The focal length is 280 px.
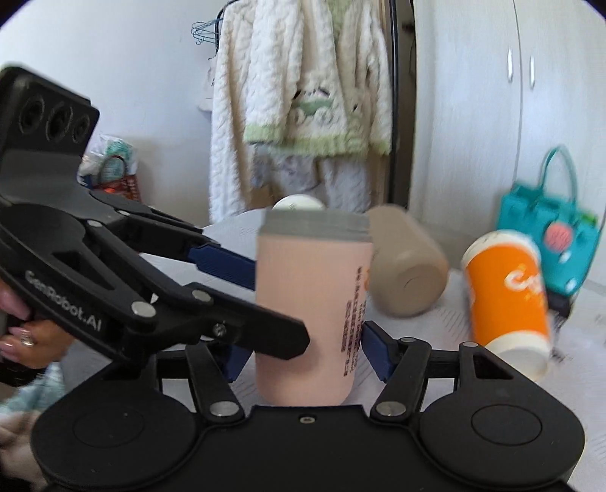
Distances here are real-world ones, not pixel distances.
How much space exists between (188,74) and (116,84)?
0.38 meters

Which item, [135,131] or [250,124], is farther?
[135,131]

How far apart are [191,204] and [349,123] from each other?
1.02m

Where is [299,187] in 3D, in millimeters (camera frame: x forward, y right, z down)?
(1357, -27, -377)

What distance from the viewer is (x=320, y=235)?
0.11m

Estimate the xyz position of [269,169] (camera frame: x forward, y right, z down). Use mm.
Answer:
(1559, -209, -545)

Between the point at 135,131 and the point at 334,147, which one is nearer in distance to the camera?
the point at 334,147

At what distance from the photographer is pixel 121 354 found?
0.217 ft

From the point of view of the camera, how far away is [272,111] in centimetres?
60.5

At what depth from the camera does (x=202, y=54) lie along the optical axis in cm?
106.8

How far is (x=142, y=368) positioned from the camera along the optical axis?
7.1cm

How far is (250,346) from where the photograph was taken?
0.10 m

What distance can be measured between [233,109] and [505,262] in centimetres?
92.4

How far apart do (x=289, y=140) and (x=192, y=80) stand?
0.88 m

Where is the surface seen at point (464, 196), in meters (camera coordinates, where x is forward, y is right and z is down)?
(0.785, 0.512, -0.218)

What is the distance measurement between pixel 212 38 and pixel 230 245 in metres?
1.33

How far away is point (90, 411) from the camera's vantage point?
0.143 ft

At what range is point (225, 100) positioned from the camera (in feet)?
2.59

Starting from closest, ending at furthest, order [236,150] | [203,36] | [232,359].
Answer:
1. [232,359]
2. [236,150]
3. [203,36]

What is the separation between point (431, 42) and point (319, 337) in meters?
0.97

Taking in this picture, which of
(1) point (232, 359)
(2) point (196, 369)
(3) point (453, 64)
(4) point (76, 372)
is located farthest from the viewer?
(3) point (453, 64)

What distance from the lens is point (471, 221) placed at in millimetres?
800

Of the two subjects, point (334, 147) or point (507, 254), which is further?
point (334, 147)
